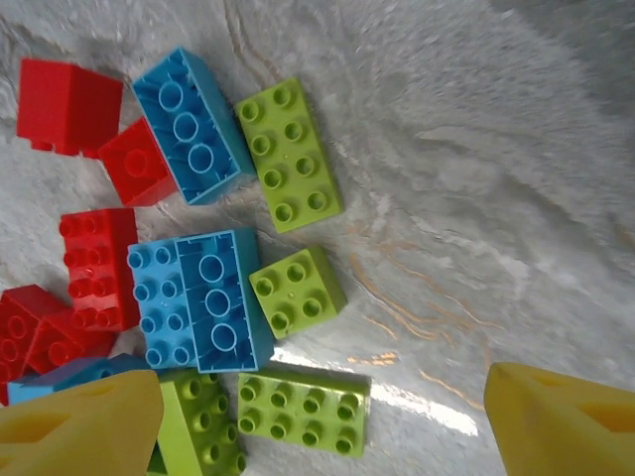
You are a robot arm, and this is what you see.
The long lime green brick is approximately 4 cm in width.
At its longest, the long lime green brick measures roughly 6 cm.
